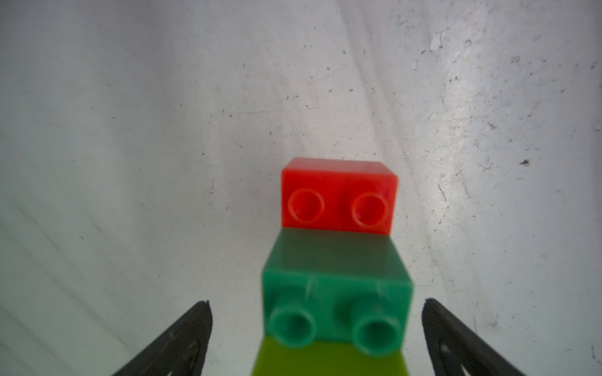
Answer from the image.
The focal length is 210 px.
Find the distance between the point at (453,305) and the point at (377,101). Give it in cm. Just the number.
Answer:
16.6
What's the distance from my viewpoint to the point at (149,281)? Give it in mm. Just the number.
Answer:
181
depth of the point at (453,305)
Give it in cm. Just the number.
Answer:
17.5
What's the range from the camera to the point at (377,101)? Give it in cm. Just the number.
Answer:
13.1
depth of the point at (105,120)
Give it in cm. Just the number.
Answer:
14.1
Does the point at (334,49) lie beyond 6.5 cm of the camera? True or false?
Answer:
true
